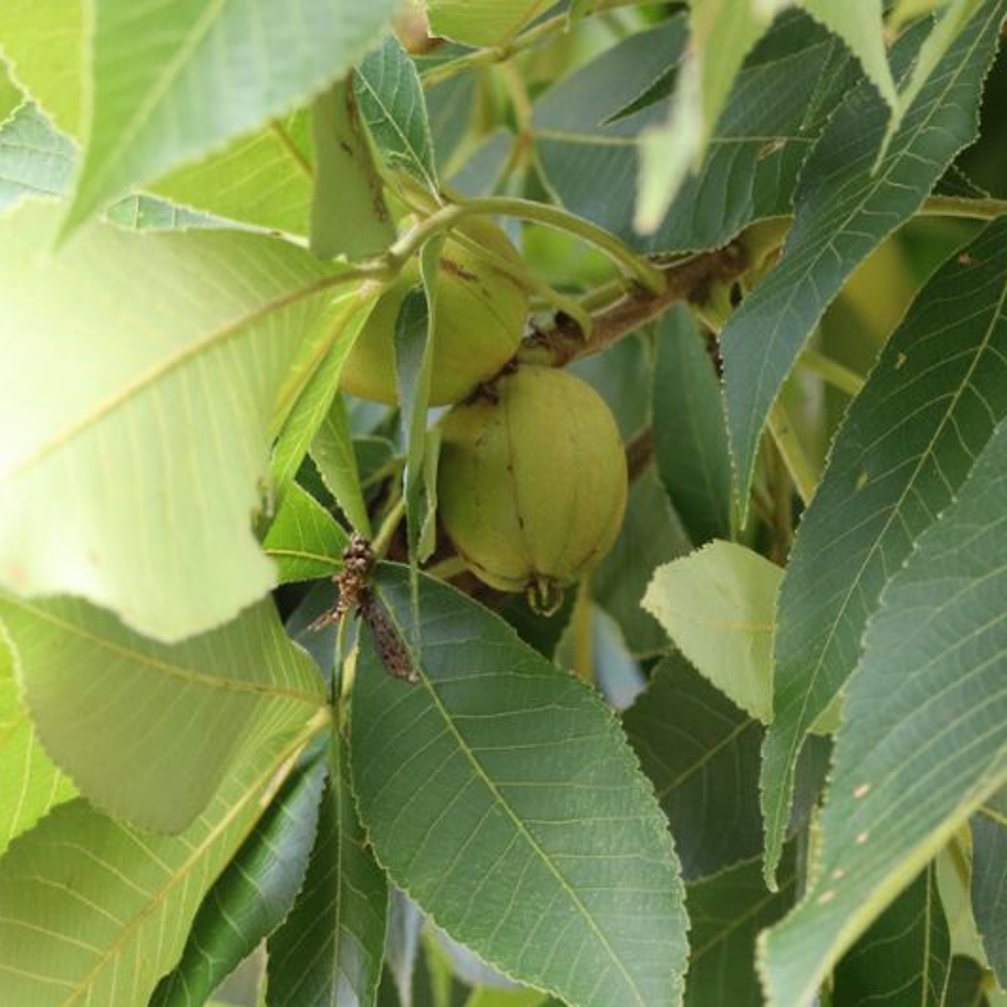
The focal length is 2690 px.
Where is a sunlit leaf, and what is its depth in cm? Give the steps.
Location: (154, 701)
Edge pixels: (21, 682), (320, 712)
Span in the image = √((320 - 21)² + (712 - 682)²) = 301 px
Real span ≈ 4.9 cm
Distance from the camera = focal length · real span / span in the image = 2690 · 4.9 / 301 = 43.8 cm
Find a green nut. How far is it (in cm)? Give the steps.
Location: (532, 481)
Edge pixels: (532, 600), (538, 368)
Span in the image = √((538 - 532)² + (600 - 368)²) = 232 px
Real span ≈ 4.3 cm
Distance from the camera = focal length · real span / span in the image = 2690 · 4.3 / 232 = 49.9 cm
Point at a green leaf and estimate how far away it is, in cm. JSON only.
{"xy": [905, 468], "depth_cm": 46.3}
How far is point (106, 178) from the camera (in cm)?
35.7
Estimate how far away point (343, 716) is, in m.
0.494
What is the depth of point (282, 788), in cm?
49.4
